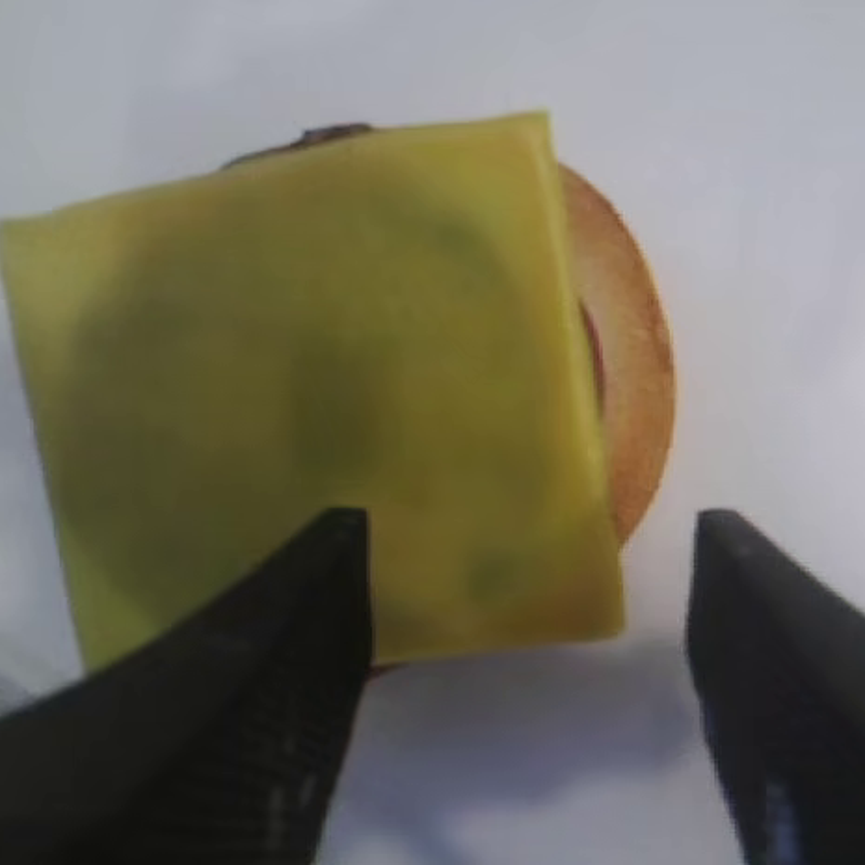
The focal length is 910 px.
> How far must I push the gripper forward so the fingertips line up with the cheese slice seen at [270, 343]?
0.030 metres in the pointing direction.
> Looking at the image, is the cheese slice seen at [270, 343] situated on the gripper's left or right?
Going by the photo, left.
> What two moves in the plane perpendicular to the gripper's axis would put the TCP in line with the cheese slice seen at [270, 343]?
Move 0.040 metres left and 0.023 metres up.
